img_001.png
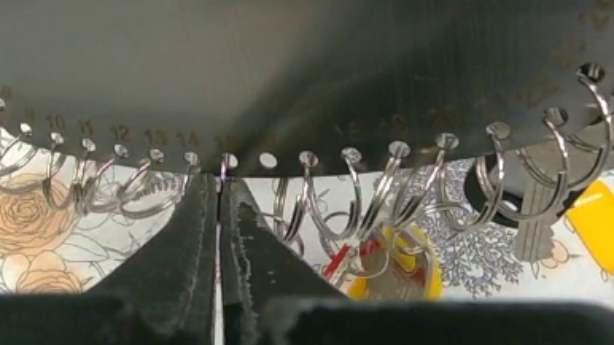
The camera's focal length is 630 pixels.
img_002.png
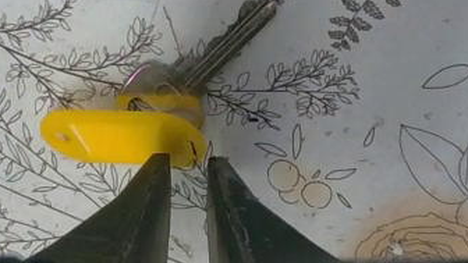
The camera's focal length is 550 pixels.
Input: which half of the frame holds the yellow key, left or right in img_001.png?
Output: right
